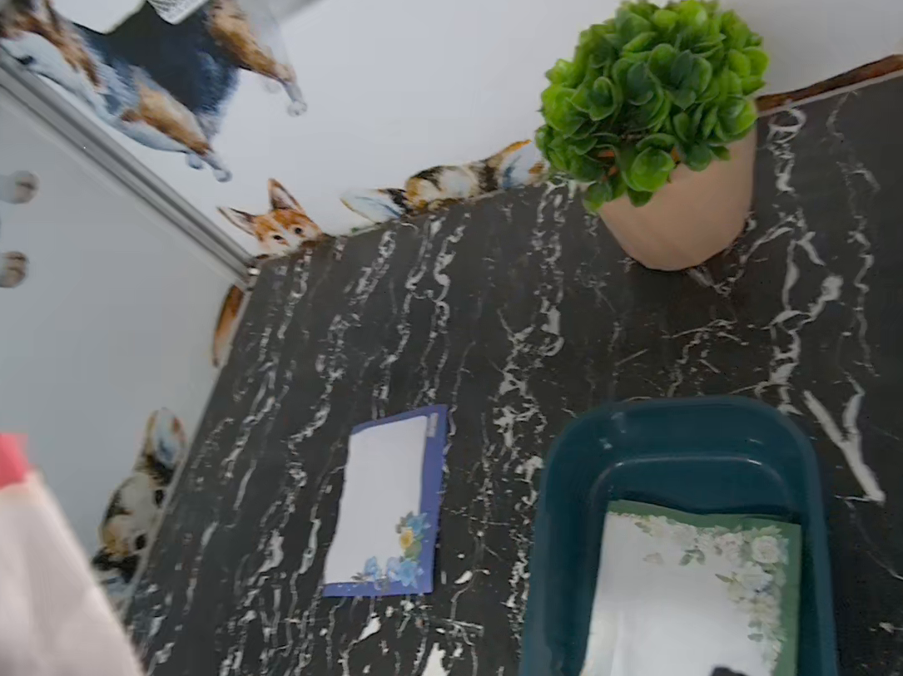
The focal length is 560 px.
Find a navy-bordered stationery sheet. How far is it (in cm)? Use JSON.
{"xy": [385, 503], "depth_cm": 53.5}
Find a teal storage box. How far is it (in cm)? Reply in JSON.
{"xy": [675, 429], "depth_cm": 38.8}
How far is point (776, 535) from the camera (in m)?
0.34
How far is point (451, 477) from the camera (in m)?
0.51
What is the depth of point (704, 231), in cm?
43.0
